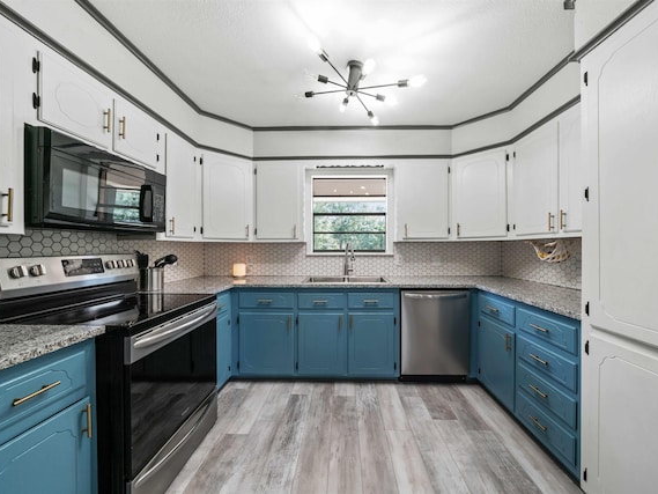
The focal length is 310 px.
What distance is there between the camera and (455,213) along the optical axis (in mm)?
3121

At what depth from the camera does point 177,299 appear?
78.3 inches

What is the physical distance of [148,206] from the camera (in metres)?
2.07

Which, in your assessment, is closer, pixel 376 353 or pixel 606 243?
pixel 606 243

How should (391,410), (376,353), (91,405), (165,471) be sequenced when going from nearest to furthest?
1. (91,405)
2. (165,471)
3. (391,410)
4. (376,353)

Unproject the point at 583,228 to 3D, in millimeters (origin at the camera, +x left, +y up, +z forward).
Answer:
(-1236, 90, 1459)

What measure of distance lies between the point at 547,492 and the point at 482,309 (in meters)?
1.34

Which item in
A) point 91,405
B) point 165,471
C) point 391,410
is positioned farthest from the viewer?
point 391,410

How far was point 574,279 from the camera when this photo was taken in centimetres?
232

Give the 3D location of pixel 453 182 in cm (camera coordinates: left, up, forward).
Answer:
(-129, 67, 315)

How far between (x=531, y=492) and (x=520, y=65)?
2636mm

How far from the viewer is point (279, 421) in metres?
2.22

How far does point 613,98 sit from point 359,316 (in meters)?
2.22

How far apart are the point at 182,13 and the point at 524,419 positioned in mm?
3275

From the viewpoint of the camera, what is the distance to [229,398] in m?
2.58

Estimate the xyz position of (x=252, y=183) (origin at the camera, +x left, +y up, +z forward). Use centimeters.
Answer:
(80, 67, 328)

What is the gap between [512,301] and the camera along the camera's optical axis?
7.20ft

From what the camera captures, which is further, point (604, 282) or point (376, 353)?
point (376, 353)

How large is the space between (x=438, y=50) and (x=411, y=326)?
2.18 meters

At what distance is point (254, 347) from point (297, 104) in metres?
2.27

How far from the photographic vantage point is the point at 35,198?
1.34m

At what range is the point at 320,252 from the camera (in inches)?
140

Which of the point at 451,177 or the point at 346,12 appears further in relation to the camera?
the point at 451,177
